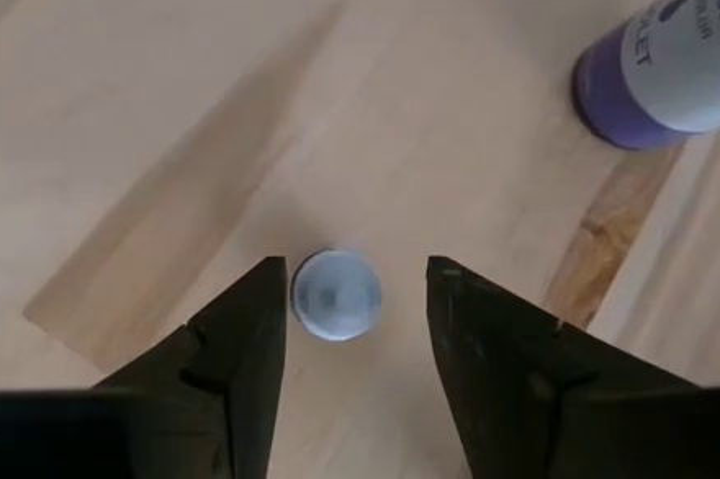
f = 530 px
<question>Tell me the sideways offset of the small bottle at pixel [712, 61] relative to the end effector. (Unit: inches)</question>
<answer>2.8 inches right.</answer>
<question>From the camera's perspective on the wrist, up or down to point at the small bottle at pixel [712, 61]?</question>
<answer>Up.</answer>
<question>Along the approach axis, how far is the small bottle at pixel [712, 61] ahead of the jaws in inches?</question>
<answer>0.5 inches.</answer>
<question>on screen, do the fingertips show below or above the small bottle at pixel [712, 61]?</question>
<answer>Below.</answer>
